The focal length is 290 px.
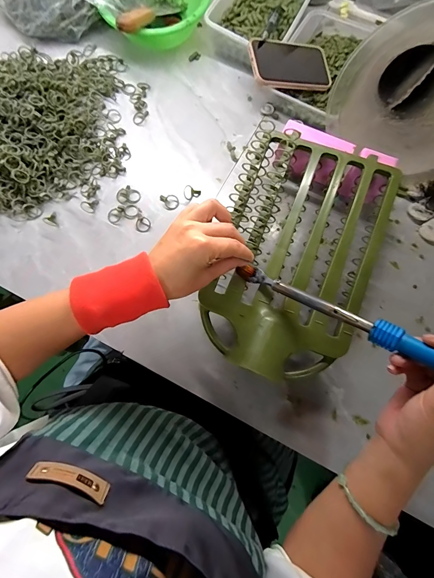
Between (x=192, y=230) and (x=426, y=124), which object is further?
(x=426, y=124)

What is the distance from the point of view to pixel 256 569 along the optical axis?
258mm

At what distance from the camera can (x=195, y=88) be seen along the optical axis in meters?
0.56

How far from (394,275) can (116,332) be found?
0.43 m

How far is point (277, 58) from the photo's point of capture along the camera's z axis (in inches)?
27.88

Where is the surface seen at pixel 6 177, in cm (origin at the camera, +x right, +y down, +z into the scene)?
(-33.8, -18.0, 47.2)

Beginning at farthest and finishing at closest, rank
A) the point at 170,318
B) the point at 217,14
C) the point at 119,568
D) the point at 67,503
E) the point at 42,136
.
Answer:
the point at 217,14, the point at 42,136, the point at 170,318, the point at 67,503, the point at 119,568

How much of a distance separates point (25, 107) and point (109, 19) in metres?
0.22

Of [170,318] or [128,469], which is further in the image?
[170,318]

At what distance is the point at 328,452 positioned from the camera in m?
0.38

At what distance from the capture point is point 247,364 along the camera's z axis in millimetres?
355

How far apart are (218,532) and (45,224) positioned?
467mm

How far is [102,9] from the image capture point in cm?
51.4

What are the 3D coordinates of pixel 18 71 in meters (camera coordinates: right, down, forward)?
(-0.336, -0.370, 0.498)

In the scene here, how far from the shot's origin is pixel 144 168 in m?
0.50

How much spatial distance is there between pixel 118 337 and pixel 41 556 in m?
0.27

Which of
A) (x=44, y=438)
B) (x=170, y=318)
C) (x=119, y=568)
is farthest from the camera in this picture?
(x=170, y=318)

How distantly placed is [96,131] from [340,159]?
1.317 feet

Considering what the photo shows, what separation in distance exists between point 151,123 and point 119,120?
5.7 cm

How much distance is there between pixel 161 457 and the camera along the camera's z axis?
1.127ft

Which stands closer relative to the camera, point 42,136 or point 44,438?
point 44,438

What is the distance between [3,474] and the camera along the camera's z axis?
210 mm

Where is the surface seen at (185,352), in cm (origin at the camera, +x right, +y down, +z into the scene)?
(-4.5, 9.1, 42.1)
